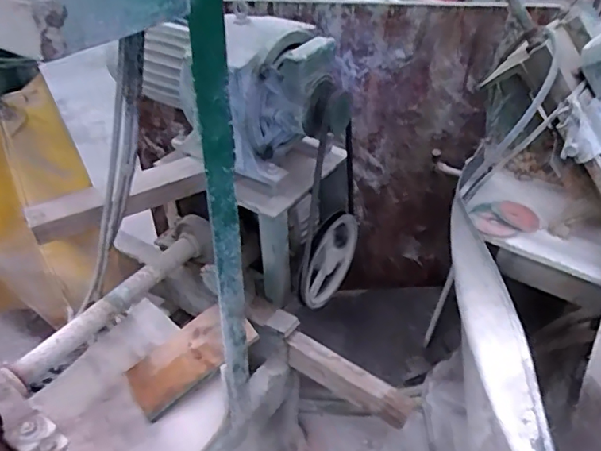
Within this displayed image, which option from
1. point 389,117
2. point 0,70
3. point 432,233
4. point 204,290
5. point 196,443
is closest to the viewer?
point 0,70

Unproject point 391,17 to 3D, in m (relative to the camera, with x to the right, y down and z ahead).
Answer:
(0.196, -0.444, 1.106)

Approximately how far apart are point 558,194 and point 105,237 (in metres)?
0.853

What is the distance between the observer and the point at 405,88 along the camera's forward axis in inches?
47.83

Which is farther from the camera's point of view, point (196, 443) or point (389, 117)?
point (389, 117)

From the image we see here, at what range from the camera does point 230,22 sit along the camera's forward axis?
0.866m

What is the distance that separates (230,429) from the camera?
0.982m

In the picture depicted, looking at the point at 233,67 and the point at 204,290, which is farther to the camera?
the point at 204,290

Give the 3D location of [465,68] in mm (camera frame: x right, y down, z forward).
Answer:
(389, -369, 1208)

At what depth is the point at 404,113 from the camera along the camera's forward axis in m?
1.268

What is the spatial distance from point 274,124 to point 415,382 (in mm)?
939

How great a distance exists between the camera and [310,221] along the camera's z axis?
1039 millimetres

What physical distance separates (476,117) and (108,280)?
3.071ft

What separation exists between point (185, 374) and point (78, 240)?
30.8cm

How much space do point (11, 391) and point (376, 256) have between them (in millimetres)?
1146

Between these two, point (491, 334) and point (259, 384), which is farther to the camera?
point (259, 384)

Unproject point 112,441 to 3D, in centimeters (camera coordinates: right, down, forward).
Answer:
(-32.9, 37.9, 93.5)

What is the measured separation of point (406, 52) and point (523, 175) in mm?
380

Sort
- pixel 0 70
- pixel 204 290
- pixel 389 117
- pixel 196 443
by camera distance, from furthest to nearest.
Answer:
1. pixel 389 117
2. pixel 204 290
3. pixel 196 443
4. pixel 0 70

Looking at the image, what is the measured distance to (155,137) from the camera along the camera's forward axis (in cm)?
127.3

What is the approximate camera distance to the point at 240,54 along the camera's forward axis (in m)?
0.832

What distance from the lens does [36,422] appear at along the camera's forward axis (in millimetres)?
761

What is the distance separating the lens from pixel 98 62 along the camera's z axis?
2.574 m
